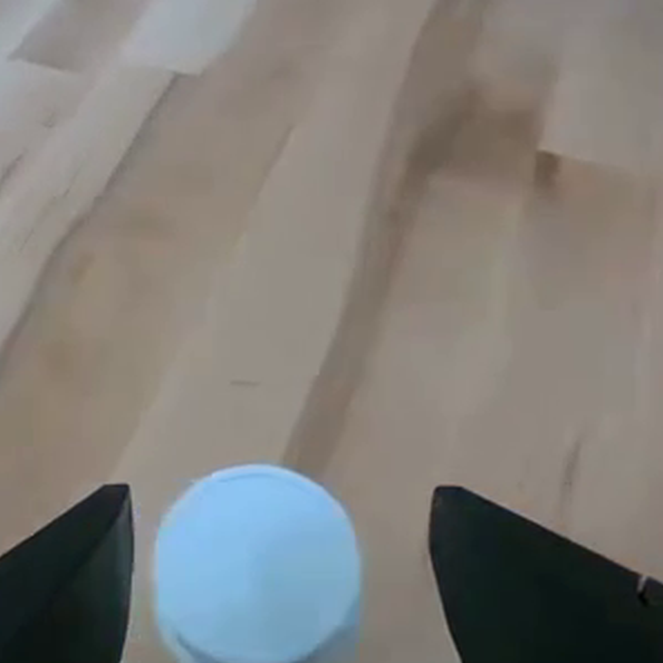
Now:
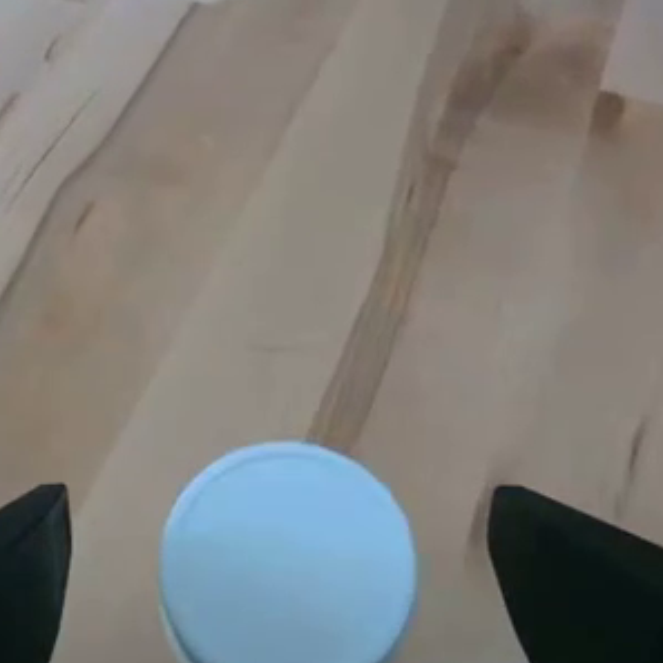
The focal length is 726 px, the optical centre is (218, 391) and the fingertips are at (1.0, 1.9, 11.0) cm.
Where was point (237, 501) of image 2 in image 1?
[216, 513]
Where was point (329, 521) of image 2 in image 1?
[289, 529]
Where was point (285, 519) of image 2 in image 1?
[254, 528]
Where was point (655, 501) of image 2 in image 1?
[589, 510]
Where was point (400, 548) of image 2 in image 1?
[347, 552]
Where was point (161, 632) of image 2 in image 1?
[156, 631]
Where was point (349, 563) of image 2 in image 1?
[305, 563]
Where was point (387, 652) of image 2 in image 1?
[336, 633]
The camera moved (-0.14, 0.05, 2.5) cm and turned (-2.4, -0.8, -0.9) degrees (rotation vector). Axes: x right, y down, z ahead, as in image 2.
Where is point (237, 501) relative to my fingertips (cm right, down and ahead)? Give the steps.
Match in image 1: (216, 513)
Lens distortion: small
Corrected for the turn = (216, 513) rotated by (2.4, 0.8, 0.9) degrees = (224, 482)
Disparity in y = 482 − 501 = -19 px
Pixels from centre = 482 − 391 = 91 px
Depth = (focal length × move down − pixels from centre × move ahead) ÷ disparity = (726 × 0.05 − 91 × 2.5) ÷ (-19) = (36.3 − 227.5) ÷ (-19) = -191.2 ÷ (-19) = 10.1 cm
Right of the camera = (x − centre x) × depth ÷ focal length = (237 − 218) × 10.1 ÷ 726 = 0.3 cm
Down from the camera = (y − centre y) × depth ÷ focal length = (501 − 391) × 10.1 ÷ 726 = 1.5 cm
From the fingertips = (right, down, depth) − fingertips = (0.3, 1.5, 10.1) − (1.0, 1.9, 11.0) = (-0.7, -0.4, -0.9) cm
Between the fingers? yes
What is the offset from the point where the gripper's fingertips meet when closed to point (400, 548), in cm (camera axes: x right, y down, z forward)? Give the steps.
Match in image 1: (347, 552)
Lens distortion: small
Corrected for the turn = (347, 552) rotated by (2.4, 0.8, 0.9) degrees = (354, 523)
Disparity in x = 354 − 400 = -46 px
Pixels from centre = 354 − 218 = 136 px
Depth = (focal length × move right − pixels from centre × move ahead) ÷ disparity = (726 × (-0.14) − 136 × 2.5) ÷ (-46) = (-101.64 − 340) ÷ (-46) = -441.64 ÷ (-46) = 9.6 cm
Right of the camera = (x − centre x) × depth ÷ focal length = (400 − 218) × 9.6 ÷ 726 = 2.4 cm
Down from the camera = (y − centre y) × depth ÷ focal length = (548 − 391) × 9.6 ÷ 726 = 2.1 cm
From the fingertips = (right, down, depth) − fingertips = (2.4, 2.1, 9.6) − (1.0, 1.9, 11.0) = (1.4, 0.2, -1.4) cm
Between the fingers? yes
